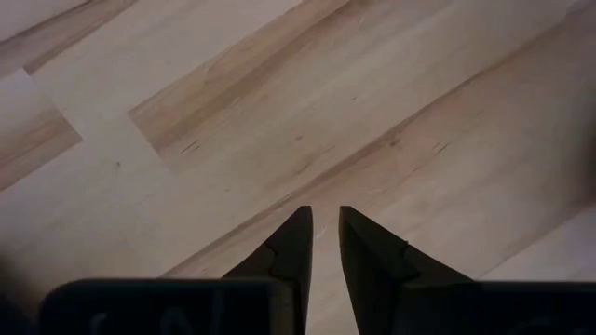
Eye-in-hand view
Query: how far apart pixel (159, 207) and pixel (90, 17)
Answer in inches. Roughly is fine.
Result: It comes to 4 in.
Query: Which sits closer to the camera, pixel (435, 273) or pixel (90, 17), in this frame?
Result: Pixel (435, 273) is closer.
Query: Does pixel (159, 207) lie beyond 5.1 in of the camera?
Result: Yes
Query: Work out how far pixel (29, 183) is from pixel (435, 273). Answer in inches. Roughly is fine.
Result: Roughly 8 in in a straight line.
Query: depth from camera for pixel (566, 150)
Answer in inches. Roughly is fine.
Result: It's roughly 9 in from the lens.
